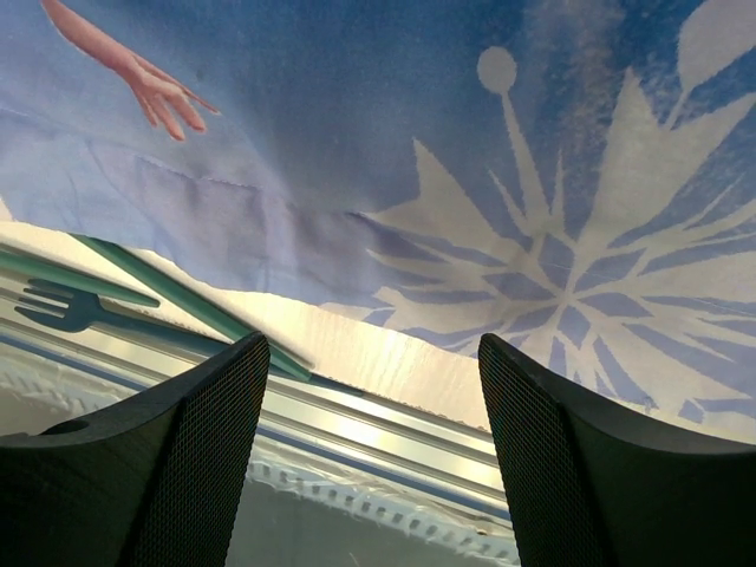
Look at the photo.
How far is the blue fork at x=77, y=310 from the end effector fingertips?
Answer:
around 16.5 centimetres
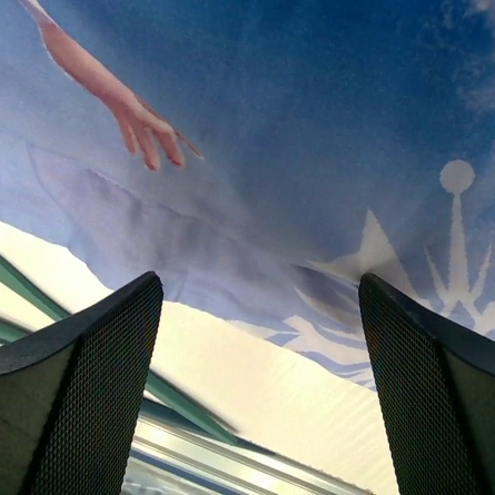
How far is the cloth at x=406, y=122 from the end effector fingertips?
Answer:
around 7.1 centimetres
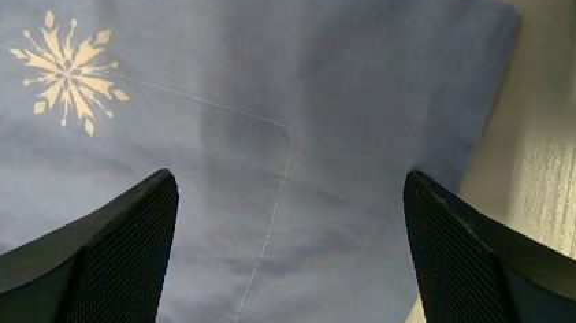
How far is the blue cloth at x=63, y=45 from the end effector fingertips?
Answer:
around 8.2 centimetres
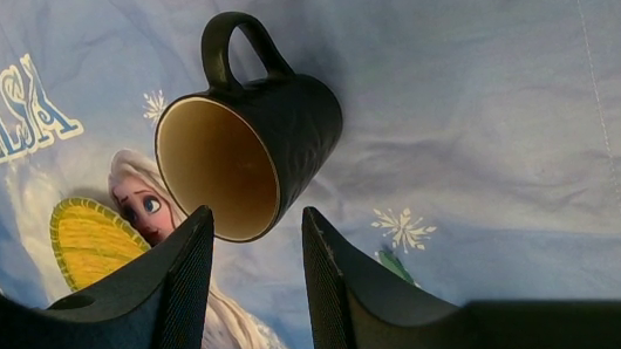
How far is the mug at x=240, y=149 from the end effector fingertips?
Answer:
around 9.5 centimetres
